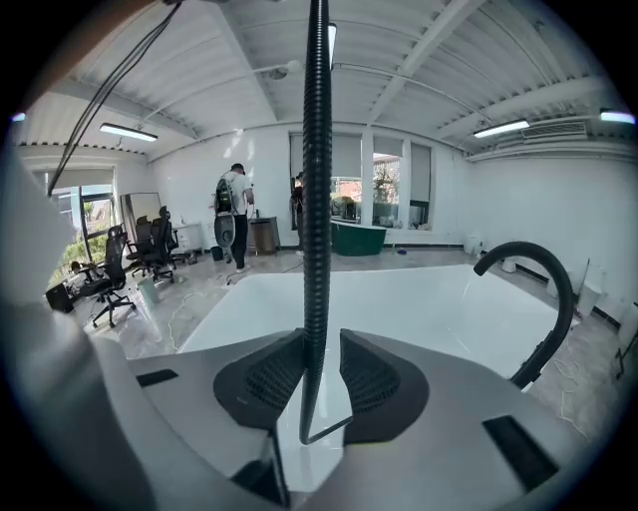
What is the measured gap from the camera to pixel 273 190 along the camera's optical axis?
2.884 meters

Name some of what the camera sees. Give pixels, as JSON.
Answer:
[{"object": "ribbed hose", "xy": [317, 201]}]

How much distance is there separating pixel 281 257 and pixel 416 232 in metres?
3.144

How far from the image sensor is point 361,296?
0.724 m

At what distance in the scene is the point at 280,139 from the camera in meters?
2.548

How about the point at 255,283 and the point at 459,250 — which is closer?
the point at 255,283

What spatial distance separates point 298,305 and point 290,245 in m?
2.673

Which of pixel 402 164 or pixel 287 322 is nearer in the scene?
pixel 287 322

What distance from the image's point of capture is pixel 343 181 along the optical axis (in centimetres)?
305.7

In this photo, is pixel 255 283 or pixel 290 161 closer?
pixel 255 283

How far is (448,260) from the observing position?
2.500 metres

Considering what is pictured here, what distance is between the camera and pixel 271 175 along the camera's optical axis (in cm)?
278.3

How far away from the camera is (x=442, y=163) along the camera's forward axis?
2744 mm

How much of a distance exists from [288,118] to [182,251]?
3554 mm

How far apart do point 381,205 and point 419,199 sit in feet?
3.453

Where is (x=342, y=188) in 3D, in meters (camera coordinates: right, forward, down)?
(0.433, 3.112, -1.516)

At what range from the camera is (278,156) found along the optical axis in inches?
105.00

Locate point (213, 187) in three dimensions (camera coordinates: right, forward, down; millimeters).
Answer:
(-2387, 2708, -1540)
